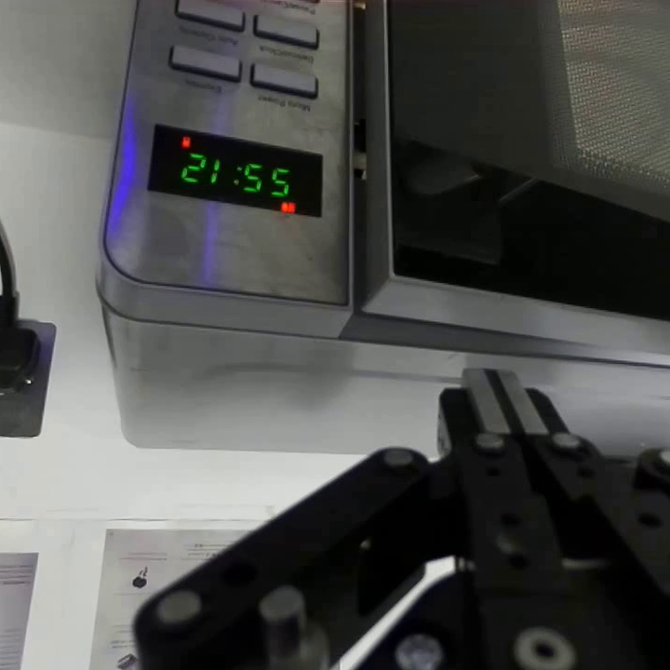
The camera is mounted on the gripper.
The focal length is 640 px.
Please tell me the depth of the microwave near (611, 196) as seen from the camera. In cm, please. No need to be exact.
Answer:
approx. 23 centimeters
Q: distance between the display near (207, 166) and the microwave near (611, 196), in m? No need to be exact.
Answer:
approx. 0.14 meters
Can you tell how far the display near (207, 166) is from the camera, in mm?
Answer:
approx. 204 millimeters
